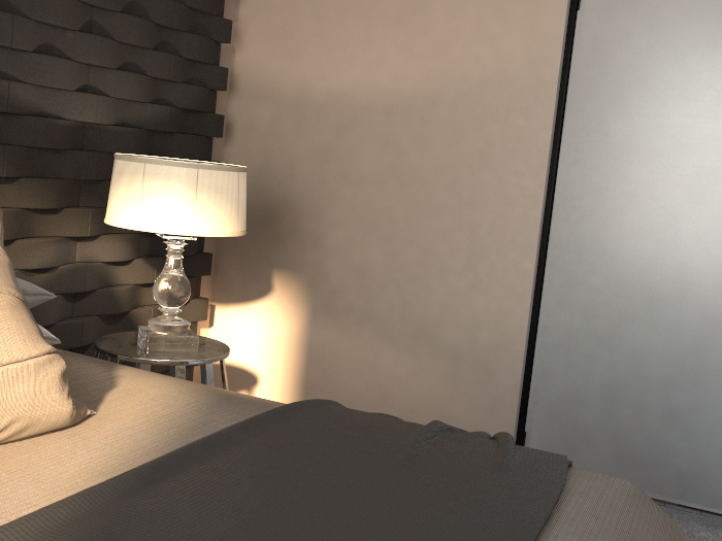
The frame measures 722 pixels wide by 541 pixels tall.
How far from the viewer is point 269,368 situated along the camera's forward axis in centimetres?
408

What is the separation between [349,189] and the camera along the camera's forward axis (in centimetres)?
385

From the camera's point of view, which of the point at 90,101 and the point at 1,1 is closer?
the point at 1,1

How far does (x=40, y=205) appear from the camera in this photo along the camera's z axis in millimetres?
3008

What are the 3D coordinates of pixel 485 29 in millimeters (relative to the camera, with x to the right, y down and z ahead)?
(492, -952, 3553)

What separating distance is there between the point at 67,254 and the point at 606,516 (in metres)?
2.20

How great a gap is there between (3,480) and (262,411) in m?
0.63

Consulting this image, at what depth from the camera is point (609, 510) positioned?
168cm

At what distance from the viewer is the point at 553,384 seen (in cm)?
359

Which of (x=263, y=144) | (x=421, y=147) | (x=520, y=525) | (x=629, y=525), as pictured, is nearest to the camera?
(x=520, y=525)

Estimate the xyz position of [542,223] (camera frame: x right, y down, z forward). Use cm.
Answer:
(71, -19, 354)

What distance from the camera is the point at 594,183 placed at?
136 inches

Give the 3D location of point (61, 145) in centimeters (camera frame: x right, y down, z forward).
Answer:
(-99, -42, 305)

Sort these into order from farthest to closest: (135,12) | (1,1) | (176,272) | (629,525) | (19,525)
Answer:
(135,12) > (176,272) > (1,1) > (629,525) > (19,525)

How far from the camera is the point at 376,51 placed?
12.3 ft

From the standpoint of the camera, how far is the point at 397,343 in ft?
12.5

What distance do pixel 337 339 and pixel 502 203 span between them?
94cm

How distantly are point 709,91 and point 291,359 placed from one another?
2.04 meters

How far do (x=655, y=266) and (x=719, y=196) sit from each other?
1.13 ft

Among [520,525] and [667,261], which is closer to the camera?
[520,525]

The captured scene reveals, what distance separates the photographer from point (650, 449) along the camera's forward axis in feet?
11.3

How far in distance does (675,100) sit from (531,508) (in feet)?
7.34
